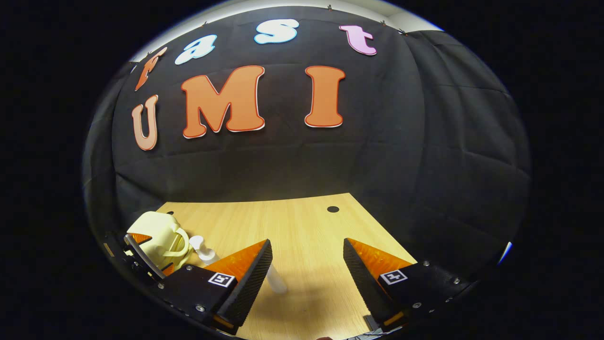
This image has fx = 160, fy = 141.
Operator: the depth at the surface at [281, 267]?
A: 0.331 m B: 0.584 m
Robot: A
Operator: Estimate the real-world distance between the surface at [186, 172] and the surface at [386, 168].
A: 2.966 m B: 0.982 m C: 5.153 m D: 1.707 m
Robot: B
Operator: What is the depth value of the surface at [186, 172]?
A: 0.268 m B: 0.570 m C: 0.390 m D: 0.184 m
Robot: B
